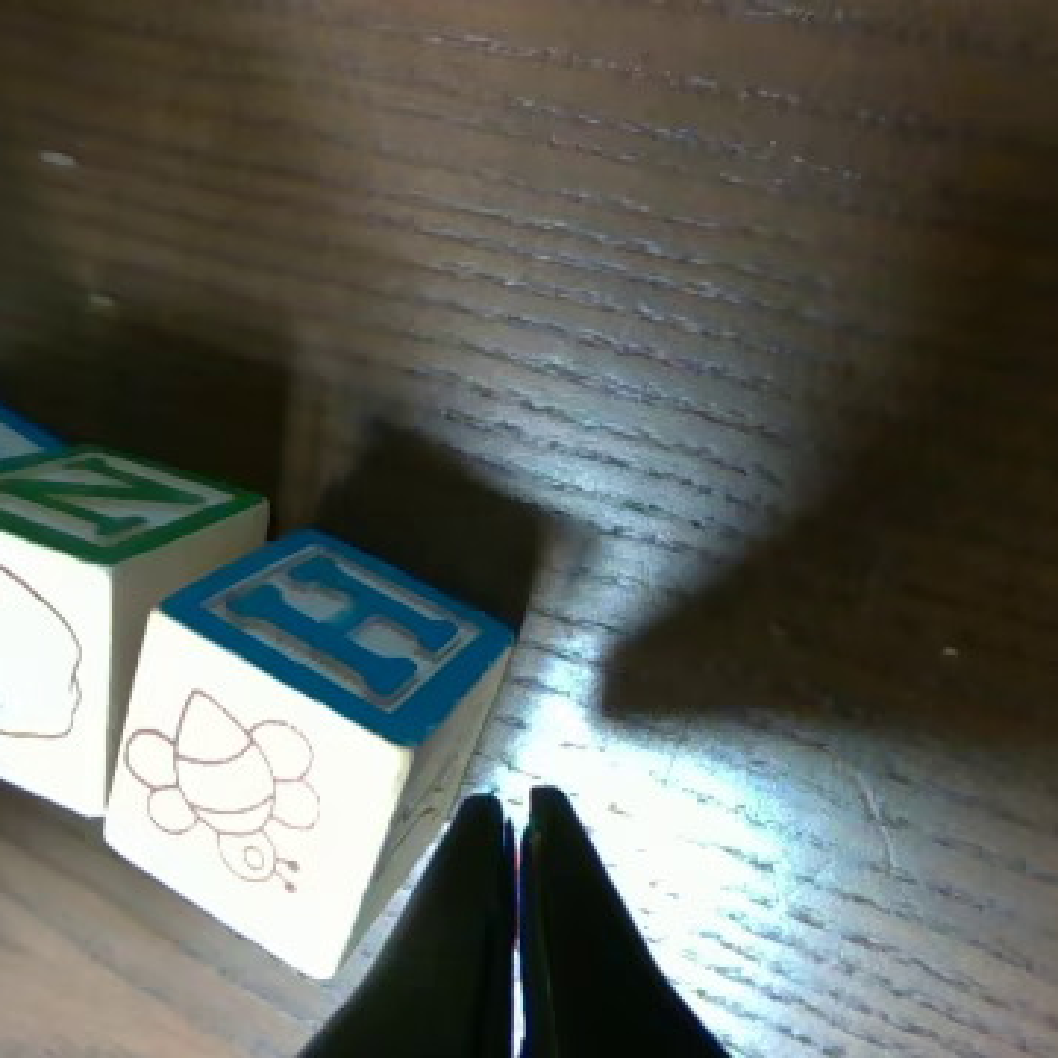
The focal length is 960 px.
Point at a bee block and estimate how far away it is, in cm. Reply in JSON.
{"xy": [321, 671], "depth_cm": 9.0}
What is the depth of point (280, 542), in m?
0.109
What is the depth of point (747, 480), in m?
0.095
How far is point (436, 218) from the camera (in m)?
0.100
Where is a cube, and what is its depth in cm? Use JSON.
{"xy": [48, 542], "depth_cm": 9.4}
